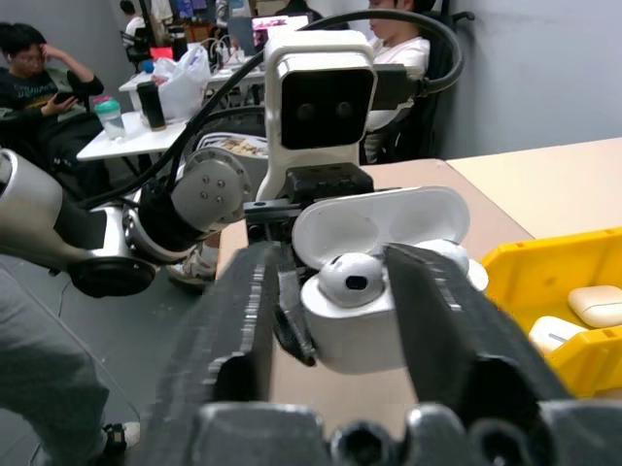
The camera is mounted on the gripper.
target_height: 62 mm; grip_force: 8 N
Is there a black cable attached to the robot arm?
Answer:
Yes, a thick black cable loops over the robot arm.
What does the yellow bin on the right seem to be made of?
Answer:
It seems to be made of plastic.
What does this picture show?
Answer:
A gripper's dark fingers are around an open white earbud case, with another robot arm, a yellow bin and people sitting in a room behind.
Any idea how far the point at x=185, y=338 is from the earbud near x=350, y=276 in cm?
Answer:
5.8 cm
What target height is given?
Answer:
The target height is 62 mm.
